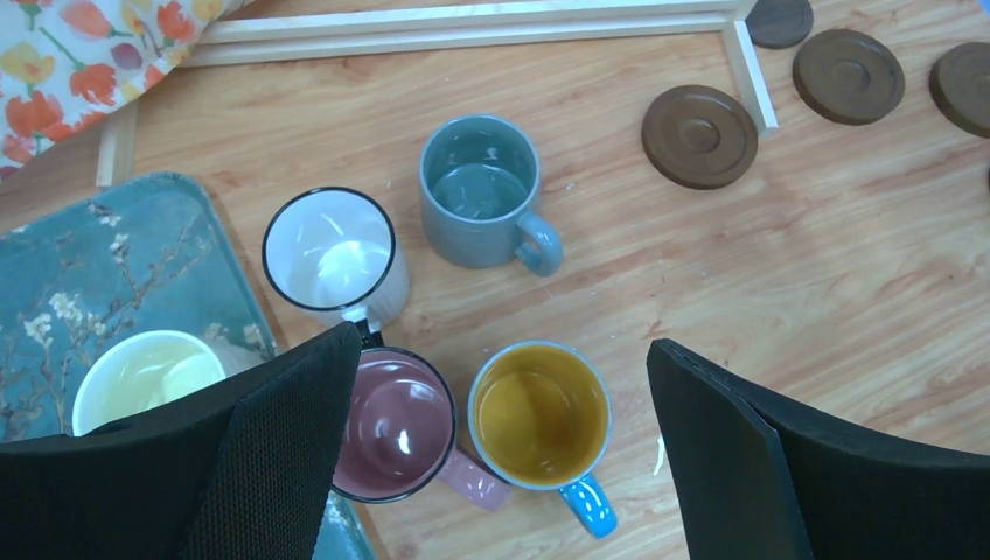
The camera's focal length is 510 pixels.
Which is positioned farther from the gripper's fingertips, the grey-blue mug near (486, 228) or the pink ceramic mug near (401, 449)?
The pink ceramic mug.
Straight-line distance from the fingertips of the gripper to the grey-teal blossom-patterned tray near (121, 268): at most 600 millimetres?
Yes.
